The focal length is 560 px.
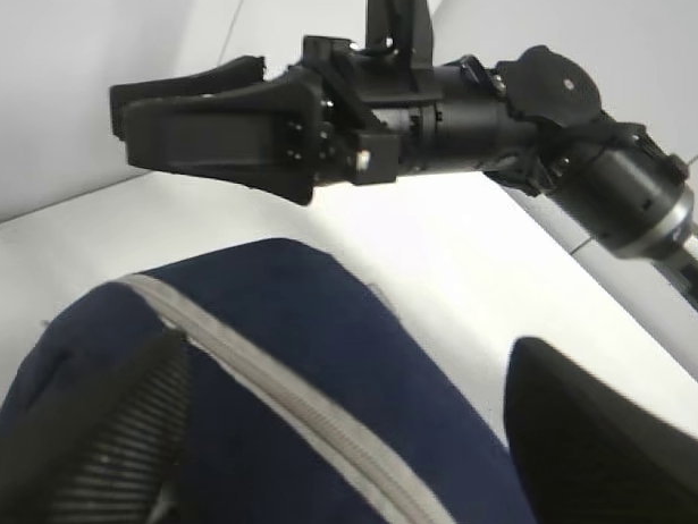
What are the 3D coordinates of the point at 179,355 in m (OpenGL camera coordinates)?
(-0.034, -0.019, -0.113)

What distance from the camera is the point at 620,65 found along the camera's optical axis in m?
0.606

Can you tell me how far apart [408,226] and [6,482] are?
55.5 centimetres

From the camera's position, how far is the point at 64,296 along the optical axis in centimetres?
37.8

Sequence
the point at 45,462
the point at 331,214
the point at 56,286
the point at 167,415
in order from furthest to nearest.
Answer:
the point at 331,214 → the point at 56,286 → the point at 167,415 → the point at 45,462

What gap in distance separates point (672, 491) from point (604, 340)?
635mm

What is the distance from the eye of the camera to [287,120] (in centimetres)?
18.0

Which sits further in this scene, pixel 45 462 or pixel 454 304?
pixel 454 304

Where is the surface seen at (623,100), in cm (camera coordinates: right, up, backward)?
(30.2, 17.8, -61.9)

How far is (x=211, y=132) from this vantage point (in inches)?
6.92

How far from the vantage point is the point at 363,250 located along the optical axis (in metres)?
0.546

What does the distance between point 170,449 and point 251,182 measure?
0.340 ft

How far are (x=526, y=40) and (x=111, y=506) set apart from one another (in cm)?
68.6

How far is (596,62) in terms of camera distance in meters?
0.619

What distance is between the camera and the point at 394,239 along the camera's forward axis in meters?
0.579

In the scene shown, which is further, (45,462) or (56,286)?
(56,286)

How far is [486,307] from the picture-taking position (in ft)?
1.908
